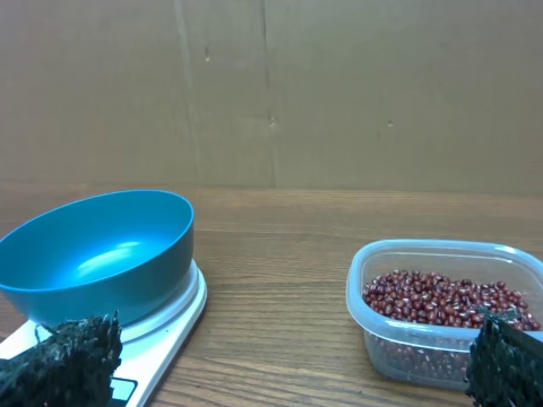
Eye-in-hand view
Estimate how far from the lens pixel column 118, row 286 is. Measure in mm. Answer in JSON.
Answer:
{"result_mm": 283}
Pixel column 293, row 243 and pixel column 169, row 201: which one is nearer to the camera? Answer in JSON.
Answer:
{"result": "pixel column 169, row 201"}
Guess how far pixel column 450, row 326 is from the lens. Measure in mm. Answer in JSON.
Answer:
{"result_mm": 261}
Could you figure out which of pixel column 403, row 148 and pixel column 71, row 295 is farther away? Answer in JSON.
Answer:
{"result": "pixel column 403, row 148"}
Estimate the distance from the camera to pixel column 534, row 232. Measure in mm. Answer in JSON.
Answer:
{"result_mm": 456}
Calculate the distance from pixel column 450, row 326 to pixel column 71, row 295. Measure in mm. Answer in JSON.
Answer:
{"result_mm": 275}
